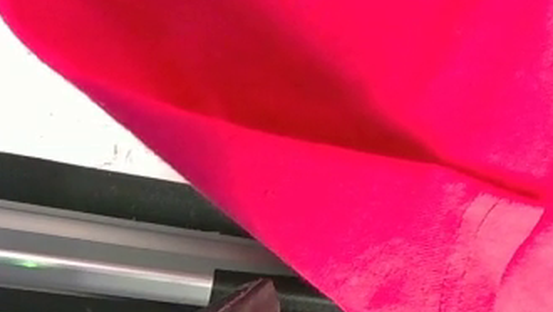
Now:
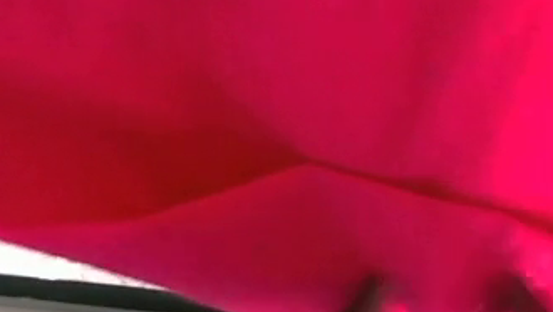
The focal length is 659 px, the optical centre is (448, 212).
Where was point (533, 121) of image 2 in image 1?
out of view
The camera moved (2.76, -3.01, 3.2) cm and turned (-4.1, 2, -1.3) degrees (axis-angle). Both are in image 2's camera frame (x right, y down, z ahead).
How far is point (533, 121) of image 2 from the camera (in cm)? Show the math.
Same point in image 1: out of view, so can't triangulate
Depth by eye ≈ 12.8 cm
